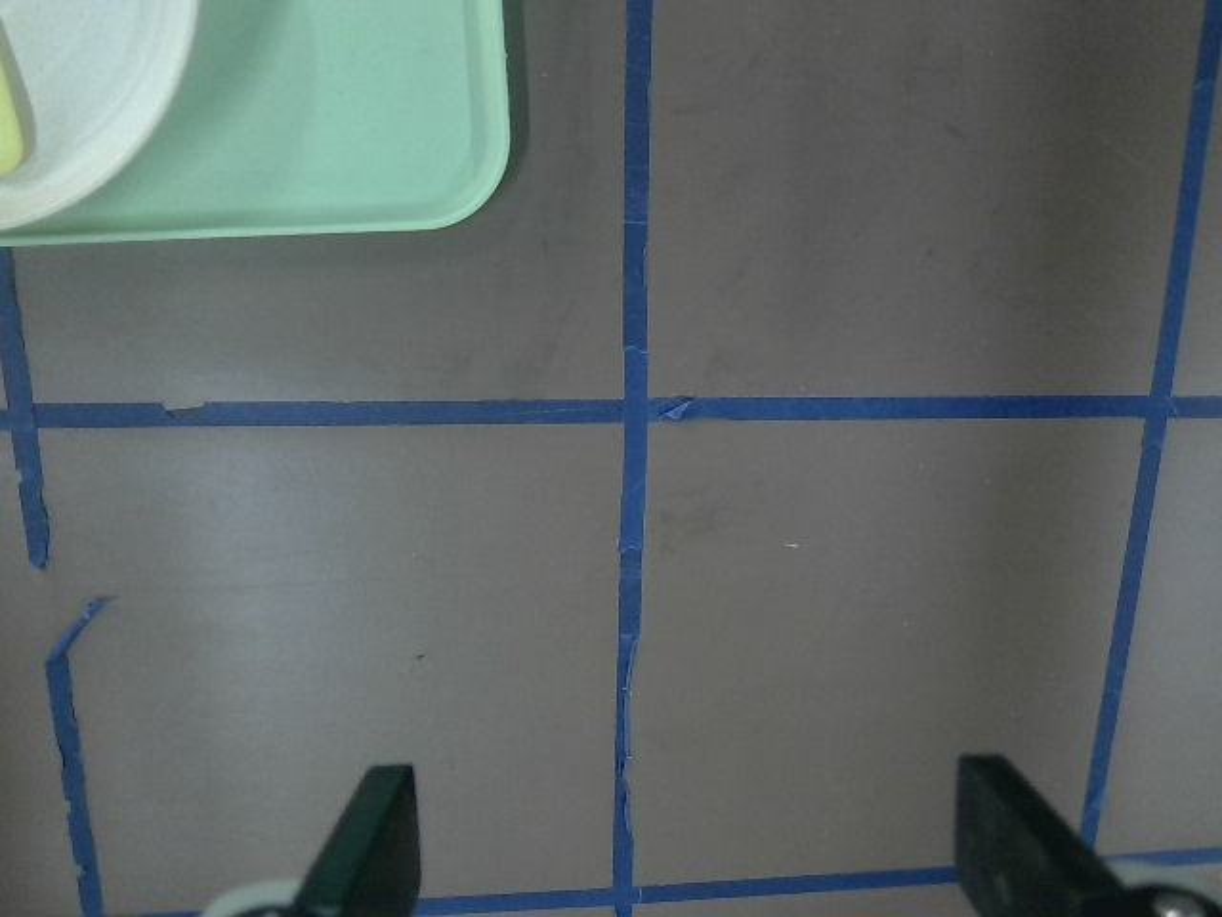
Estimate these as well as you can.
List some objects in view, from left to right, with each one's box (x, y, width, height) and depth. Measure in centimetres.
1. light green tray: [0, 0, 510, 245], 33.1 cm
2. white plate: [0, 0, 199, 229], 32.0 cm
3. yellow object: [0, 59, 25, 117], 30.9 cm

